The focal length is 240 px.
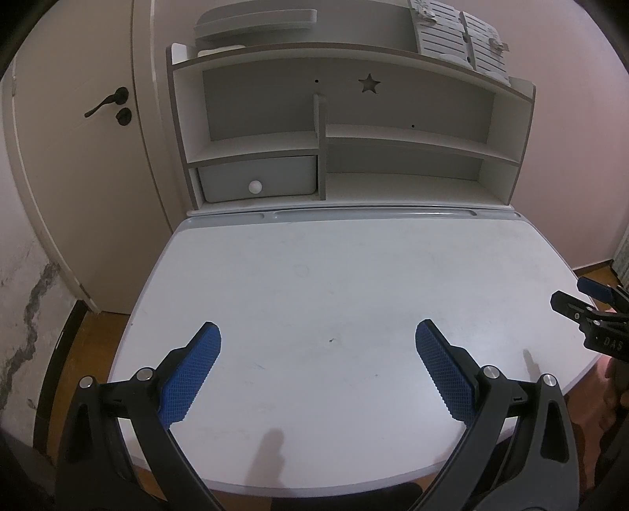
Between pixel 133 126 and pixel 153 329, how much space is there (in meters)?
0.56

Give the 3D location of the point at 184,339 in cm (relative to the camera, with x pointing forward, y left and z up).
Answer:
(23.1, 14.6, -9.5)

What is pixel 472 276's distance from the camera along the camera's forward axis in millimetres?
297

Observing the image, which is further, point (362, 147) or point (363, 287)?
point (362, 147)

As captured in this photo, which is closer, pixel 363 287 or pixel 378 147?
pixel 363 287

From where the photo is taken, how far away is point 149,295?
0.906 feet

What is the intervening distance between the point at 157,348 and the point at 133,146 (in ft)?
1.92

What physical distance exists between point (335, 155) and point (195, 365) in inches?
21.46

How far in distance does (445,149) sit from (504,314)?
323mm

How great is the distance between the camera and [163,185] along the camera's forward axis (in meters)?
0.57

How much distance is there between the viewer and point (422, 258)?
1.077ft

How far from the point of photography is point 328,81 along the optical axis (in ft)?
1.40

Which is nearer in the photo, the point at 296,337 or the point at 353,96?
the point at 296,337

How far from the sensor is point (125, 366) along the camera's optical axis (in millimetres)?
192

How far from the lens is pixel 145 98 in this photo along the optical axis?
40.0cm

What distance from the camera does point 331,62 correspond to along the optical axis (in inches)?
15.60

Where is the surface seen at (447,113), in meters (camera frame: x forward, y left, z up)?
(0.462, -0.335, 0.356)

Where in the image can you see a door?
(78, 157)
